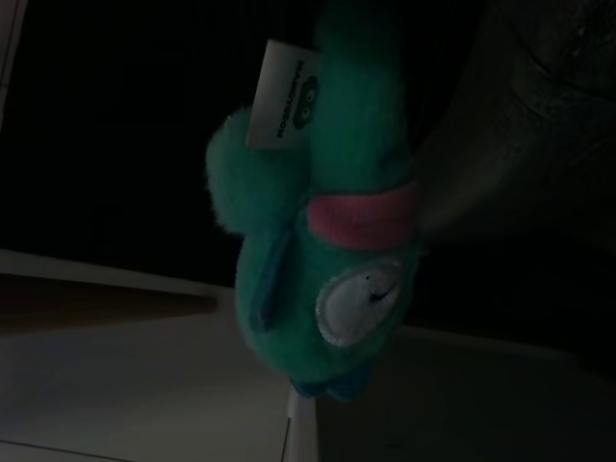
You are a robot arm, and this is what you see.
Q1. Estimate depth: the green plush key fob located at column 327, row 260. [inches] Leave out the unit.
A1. 3

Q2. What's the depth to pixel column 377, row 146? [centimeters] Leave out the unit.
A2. 7

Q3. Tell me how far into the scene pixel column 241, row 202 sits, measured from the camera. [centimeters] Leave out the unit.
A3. 8

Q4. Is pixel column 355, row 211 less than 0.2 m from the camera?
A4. yep

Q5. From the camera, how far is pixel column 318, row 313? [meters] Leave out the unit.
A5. 0.09

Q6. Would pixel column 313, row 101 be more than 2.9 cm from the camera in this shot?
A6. yep

